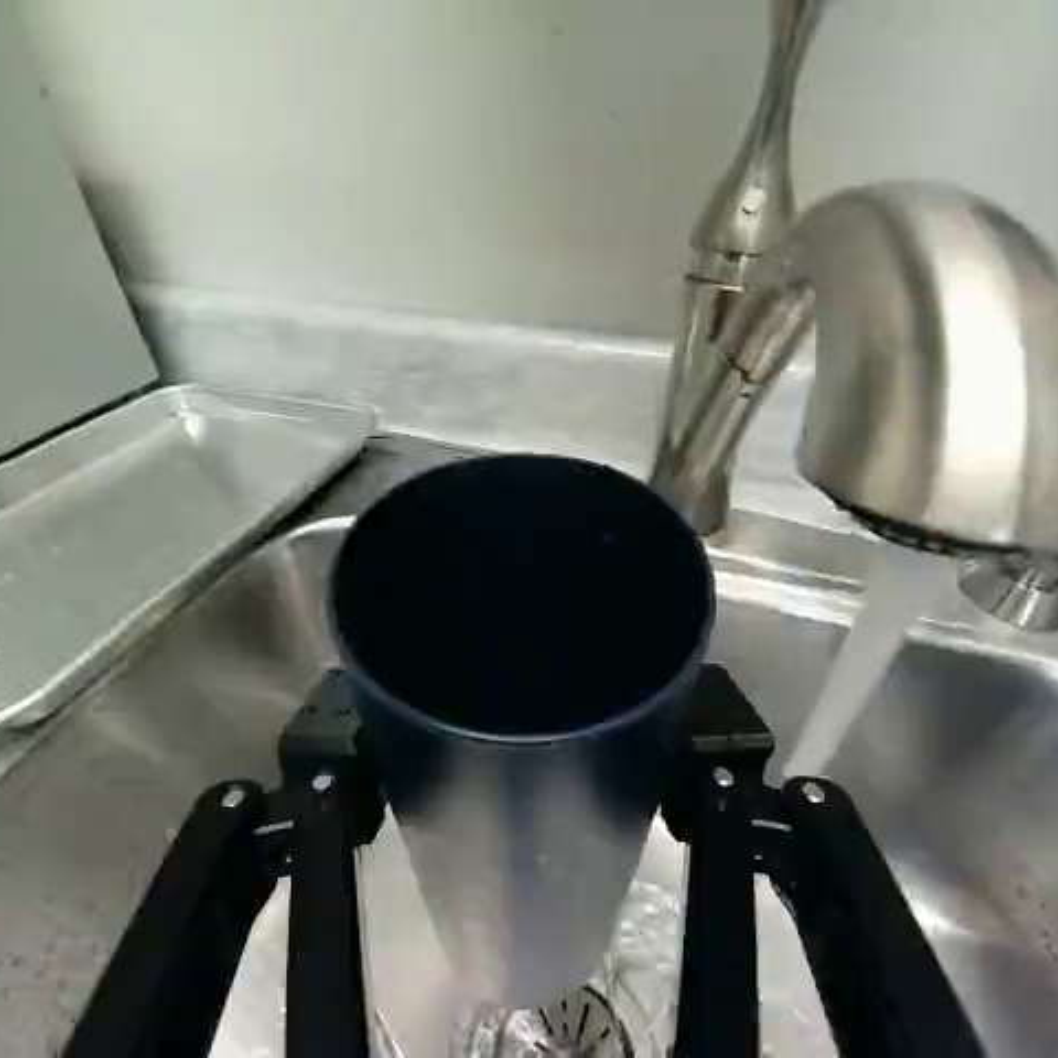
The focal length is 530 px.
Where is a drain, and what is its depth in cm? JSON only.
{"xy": [574, 1026], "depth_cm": 32.7}
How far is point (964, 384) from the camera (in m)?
0.09
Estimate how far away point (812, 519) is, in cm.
37.3
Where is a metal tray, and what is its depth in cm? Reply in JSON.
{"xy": [1, 594], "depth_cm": 31.3}
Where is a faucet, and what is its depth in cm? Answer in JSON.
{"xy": [966, 424], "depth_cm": 8.7}
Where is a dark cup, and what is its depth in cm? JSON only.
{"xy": [521, 607], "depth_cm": 17.0}
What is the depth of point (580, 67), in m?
0.31
